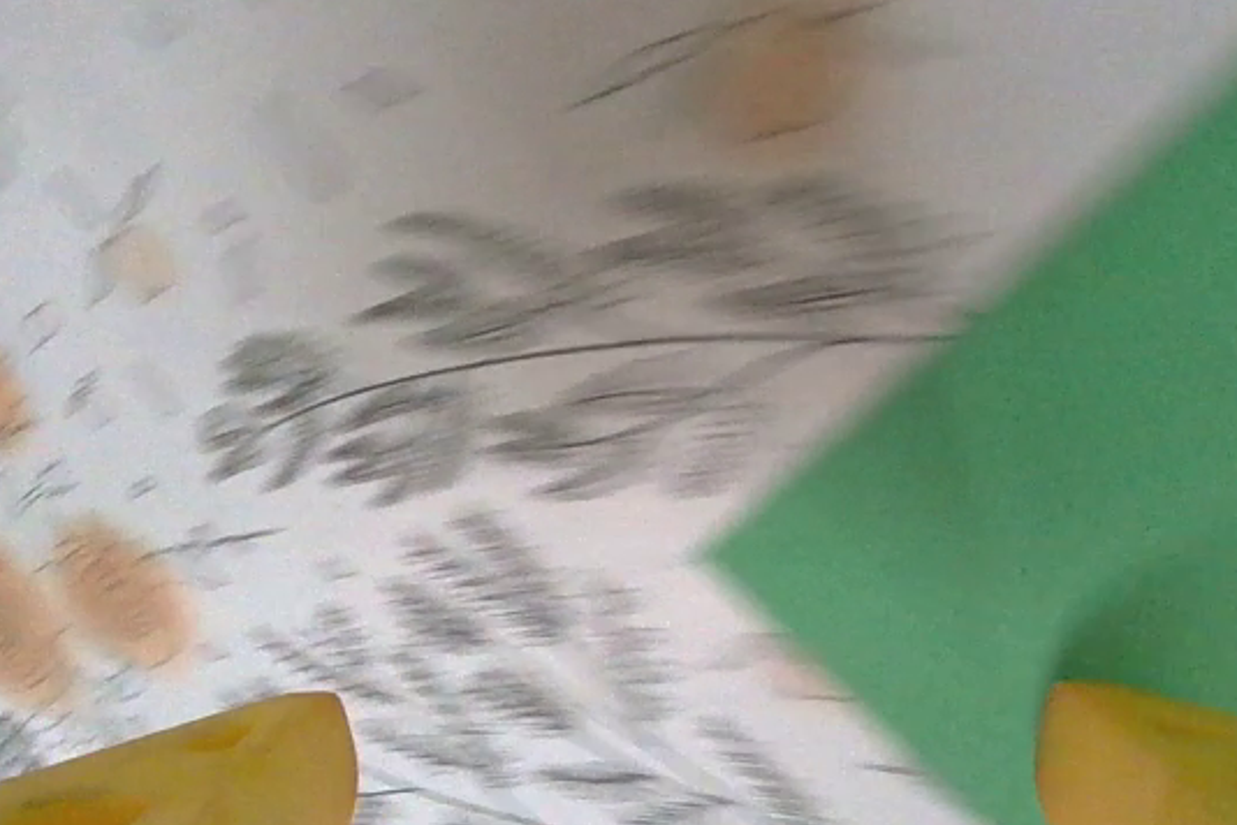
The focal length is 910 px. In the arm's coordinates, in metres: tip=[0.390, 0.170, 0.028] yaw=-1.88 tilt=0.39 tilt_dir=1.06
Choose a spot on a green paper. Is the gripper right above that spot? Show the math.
Green paper: at (1143, 457)
Going straight down, the gripper lands at: (743, 645)
Offset right in the image ~ 0.038 m
Offset up in the image ~ 0.031 m
Image right, in the arm's axes = (cos(yaw), sin(yaw)) = (cos(-1.88), sin(-1.88)) = (-0.304, -0.953)
Image up, in the arm's axes = (-sin(yaw), cos(yaw)) = (0.953, -0.304)
Move = offset right * image right + offset up * image up = 0.038 * (-0.304, -0.953) + 0.031 * (0.953, -0.304) = (0.018, -0.046) m
Goal = tip + move = (0.390, 0.170) + (0.018, -0.046) = (0.408, 0.124) m
Length of the move = sqrt(0.018**2 + (-0.046)**2) = 0.049 m
Lined up (within 0.02 m)? 0.049 >= 0.02, so no
